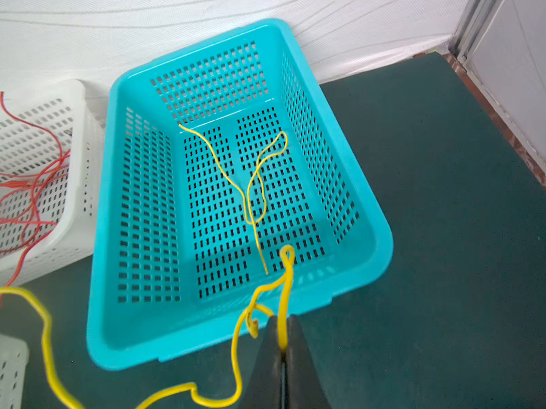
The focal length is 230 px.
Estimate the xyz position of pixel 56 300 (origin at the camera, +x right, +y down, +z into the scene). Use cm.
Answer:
(-29.8, 12.4, 33.6)

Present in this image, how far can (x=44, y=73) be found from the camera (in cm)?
34.4

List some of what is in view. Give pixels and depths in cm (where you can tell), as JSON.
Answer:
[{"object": "yellow cable", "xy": [285, 280]}, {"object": "teal basket", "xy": [104, 248], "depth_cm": 22.7}]

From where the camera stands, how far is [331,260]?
27.1 cm

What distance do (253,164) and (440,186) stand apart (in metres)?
0.26

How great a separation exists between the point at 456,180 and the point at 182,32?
41.5 centimetres

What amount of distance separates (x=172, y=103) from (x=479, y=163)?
448 millimetres

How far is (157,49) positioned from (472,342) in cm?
51.1

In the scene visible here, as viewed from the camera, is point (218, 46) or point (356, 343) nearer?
point (356, 343)

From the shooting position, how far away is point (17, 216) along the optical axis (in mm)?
400

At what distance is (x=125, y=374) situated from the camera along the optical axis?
11.09 inches

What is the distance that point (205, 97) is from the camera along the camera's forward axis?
37.5 centimetres

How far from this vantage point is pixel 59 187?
41.5 centimetres

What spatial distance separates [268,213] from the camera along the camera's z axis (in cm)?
31.7

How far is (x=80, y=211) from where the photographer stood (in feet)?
0.88

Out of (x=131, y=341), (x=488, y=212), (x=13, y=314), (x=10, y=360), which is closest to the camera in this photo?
(x=131, y=341)

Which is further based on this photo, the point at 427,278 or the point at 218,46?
the point at 218,46

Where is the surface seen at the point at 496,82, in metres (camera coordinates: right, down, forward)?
(0.365, -0.187, 0.354)
